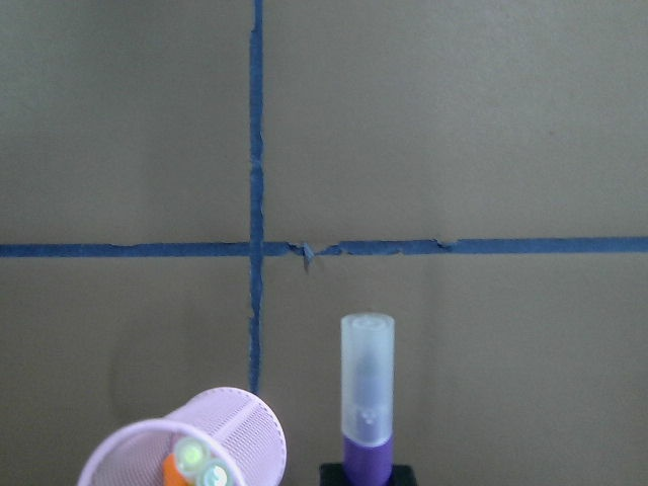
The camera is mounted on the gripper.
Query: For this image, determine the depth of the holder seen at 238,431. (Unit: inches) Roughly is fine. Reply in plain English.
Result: Along the camera's viewing axis, the holder seen at 238,431 is 10 inches out.
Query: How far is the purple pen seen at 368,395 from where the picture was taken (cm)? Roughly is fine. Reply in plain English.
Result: The z-distance from the camera to the purple pen seen at 368,395 is 14 centimeters.
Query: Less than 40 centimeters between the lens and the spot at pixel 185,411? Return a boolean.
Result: true
